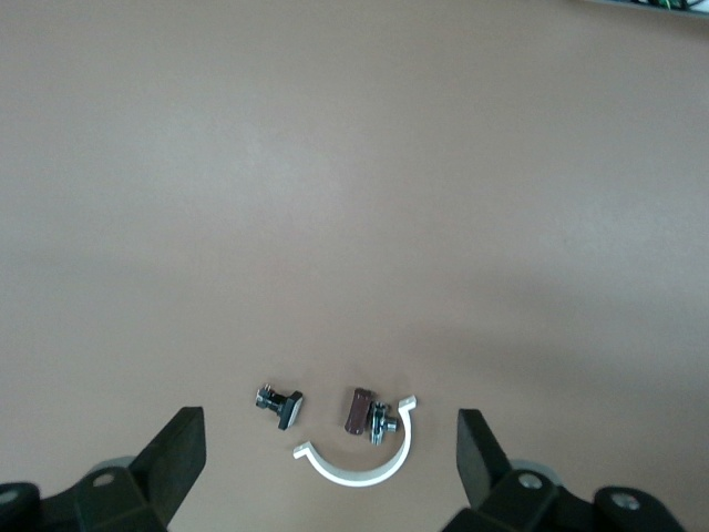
Operator: I'm trying to tell which is farther from the camera, the spot at pixel [38, 369] or the spot at pixel [538, 498].
Robot: The spot at pixel [38, 369].
Operator: What's the distance to the spot at pixel [682, 453] from the camera position? In inches, please.
Robot: About 24.1 inches.
Operator: Please tell me the depth of the spot at pixel [294, 142] as seen from the camera. In inches, please.
Robot: About 23.6 inches.
Operator: How far does the spot at pixel [534, 105] lie from the point of view of this shot? In inches, please.
Robot: About 22.5 inches.
Operator: Where along the depth axis is the spot at pixel [306, 171], counting from the camera? In inches, please.
Robot: About 23.8 inches.
Operator: Find the distance between the spot at pixel [639, 296] and the spot at pixel [306, 171]. In inches, please.
Robot: About 19.5 inches.
